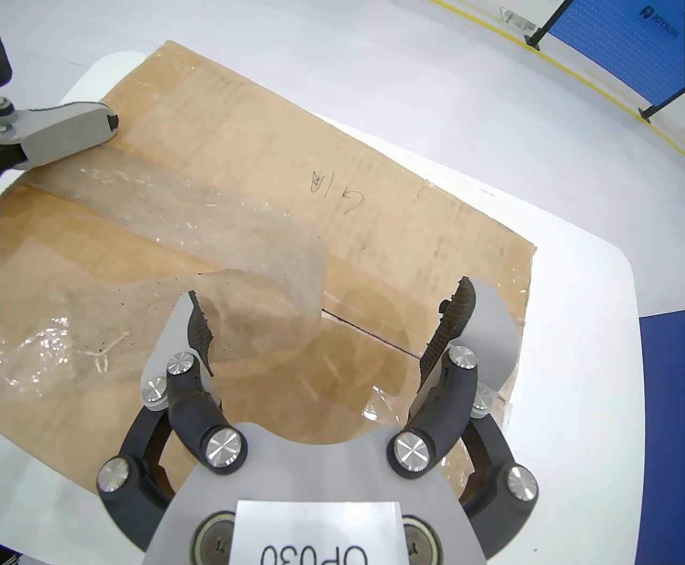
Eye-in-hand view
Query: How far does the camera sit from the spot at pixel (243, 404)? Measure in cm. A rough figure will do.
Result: Approximately 13 cm.
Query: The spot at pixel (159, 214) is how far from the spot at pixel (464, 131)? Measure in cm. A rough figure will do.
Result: Approximately 172 cm.
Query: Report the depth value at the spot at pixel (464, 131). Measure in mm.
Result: Maybe 1408 mm.
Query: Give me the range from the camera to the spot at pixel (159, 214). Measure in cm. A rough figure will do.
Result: The depth is 14 cm.
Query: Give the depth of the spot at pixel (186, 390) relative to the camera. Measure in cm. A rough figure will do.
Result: I'd estimate 7 cm.
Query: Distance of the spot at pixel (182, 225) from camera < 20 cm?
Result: yes
